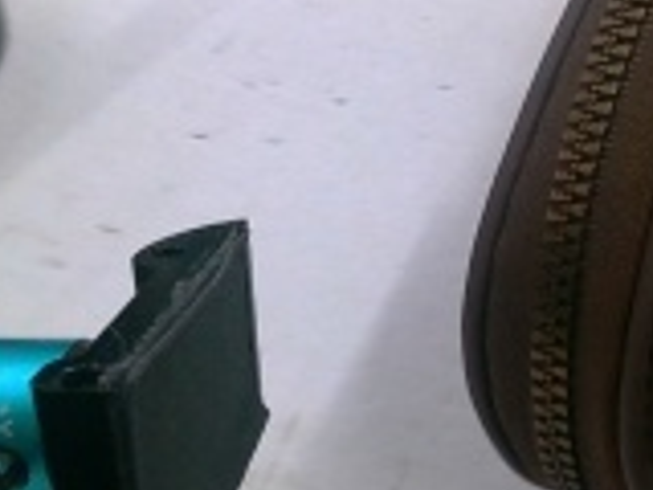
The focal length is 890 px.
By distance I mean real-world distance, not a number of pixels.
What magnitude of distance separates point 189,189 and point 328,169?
0.117 feet

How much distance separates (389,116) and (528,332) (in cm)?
15.9

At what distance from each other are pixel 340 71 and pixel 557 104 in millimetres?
188

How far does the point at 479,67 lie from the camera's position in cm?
27.8

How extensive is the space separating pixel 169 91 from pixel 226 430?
6.95 inches

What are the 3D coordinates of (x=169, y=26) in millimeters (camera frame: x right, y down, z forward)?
(-47, -67, 284)

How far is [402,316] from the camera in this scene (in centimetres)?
19.6

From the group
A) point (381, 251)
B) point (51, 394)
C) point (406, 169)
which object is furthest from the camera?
point (406, 169)

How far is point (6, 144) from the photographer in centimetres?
23.5

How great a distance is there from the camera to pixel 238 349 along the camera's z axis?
0.10 m

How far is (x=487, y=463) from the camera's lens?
0.548 feet

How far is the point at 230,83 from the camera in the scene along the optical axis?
10.33 inches

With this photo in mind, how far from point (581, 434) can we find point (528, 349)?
1.2cm

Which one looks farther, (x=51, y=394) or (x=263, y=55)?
(x=263, y=55)

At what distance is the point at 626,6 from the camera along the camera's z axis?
3.45 inches

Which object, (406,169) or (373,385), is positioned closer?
(373,385)

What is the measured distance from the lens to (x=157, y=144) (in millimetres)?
238

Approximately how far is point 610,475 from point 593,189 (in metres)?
0.04

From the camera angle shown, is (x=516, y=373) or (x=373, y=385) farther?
(x=373, y=385)

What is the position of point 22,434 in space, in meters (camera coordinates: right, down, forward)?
(-0.026, 0.017, 0.081)

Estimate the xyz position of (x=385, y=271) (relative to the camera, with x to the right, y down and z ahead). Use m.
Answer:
(0.014, 0.006, 0.206)

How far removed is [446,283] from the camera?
0.668 feet

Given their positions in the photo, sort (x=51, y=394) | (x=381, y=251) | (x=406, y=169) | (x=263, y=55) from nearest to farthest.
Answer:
(x=51, y=394)
(x=381, y=251)
(x=406, y=169)
(x=263, y=55)
